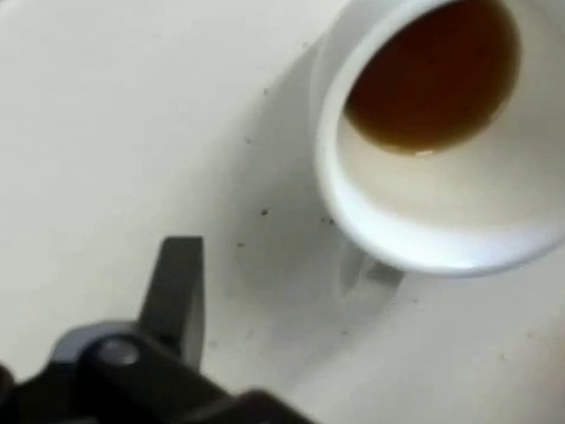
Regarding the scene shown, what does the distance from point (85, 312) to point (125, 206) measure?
0.033 metres

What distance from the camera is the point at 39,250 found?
0.695ft

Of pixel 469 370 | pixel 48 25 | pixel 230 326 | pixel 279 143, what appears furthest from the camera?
pixel 469 370

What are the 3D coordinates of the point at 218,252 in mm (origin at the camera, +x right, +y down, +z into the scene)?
(-16, 10, 220)

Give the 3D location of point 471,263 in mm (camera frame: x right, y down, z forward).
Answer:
(38, 10, 173)

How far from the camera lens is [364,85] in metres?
0.191

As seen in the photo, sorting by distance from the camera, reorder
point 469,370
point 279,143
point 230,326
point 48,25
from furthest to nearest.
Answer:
point 469,370
point 230,326
point 279,143
point 48,25

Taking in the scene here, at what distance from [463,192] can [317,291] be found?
0.186ft

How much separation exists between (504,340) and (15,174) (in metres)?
0.142

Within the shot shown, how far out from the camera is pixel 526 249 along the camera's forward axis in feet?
0.571

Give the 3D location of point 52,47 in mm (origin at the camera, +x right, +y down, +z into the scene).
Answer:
(-50, -36, 187)

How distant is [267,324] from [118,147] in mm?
65

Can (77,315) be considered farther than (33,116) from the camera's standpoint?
Yes

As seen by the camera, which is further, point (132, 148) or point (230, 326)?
point (230, 326)

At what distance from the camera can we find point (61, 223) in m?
0.209

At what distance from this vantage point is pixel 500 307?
24.3cm

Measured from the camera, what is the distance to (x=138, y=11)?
186 millimetres

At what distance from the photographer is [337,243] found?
224 millimetres

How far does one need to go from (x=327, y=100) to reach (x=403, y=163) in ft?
0.167

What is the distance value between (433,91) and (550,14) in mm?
34

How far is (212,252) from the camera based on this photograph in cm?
22.0

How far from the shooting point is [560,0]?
0.151 m

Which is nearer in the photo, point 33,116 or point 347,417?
point 33,116
